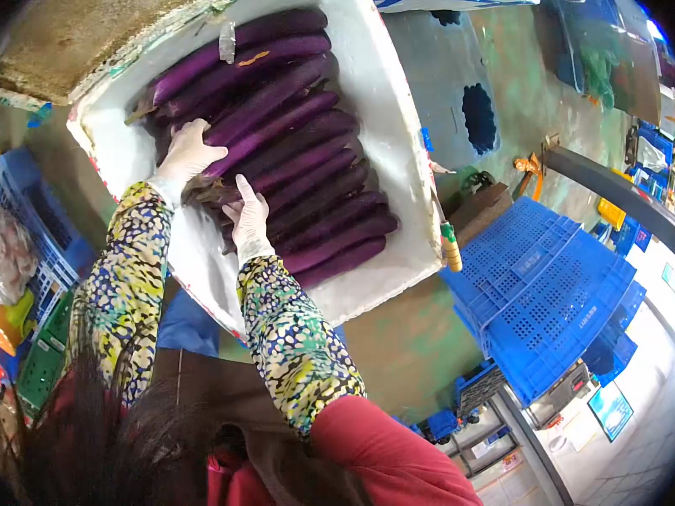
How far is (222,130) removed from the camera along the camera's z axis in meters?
0.355

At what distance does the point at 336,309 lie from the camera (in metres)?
0.526

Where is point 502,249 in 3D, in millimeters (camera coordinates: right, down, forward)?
(605, -15, 810)

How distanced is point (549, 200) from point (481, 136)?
107.2cm

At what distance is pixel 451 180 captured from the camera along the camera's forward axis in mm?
949

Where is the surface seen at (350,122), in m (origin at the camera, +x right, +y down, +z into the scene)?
(0.029, -0.288, 0.521)

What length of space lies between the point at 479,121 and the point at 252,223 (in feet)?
2.598

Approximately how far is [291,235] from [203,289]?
0.767 feet

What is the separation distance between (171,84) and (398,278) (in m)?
0.555

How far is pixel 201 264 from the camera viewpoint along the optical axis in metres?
0.404

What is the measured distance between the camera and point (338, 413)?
0.221 metres

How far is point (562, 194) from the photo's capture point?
1.248 meters

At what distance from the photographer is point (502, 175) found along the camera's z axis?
3.343ft

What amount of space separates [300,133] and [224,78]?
0.596 feet

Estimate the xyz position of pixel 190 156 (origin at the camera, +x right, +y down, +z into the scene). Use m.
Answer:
(-0.203, -0.135, 0.298)

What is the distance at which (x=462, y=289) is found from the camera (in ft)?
2.677

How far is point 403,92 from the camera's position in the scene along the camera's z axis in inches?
12.15
